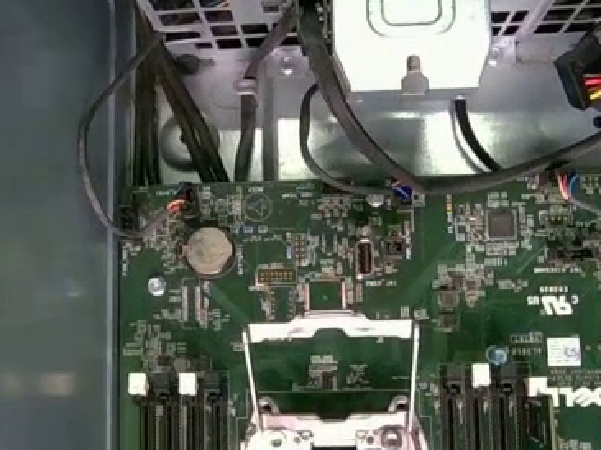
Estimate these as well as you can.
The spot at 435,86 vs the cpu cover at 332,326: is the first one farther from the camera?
no
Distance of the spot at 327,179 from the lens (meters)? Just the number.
0.273
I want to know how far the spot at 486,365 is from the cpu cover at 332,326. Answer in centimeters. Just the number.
6.5
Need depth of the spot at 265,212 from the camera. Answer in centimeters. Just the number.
27.9
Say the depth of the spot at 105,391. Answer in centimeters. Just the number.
26.4
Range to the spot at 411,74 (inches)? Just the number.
7.9
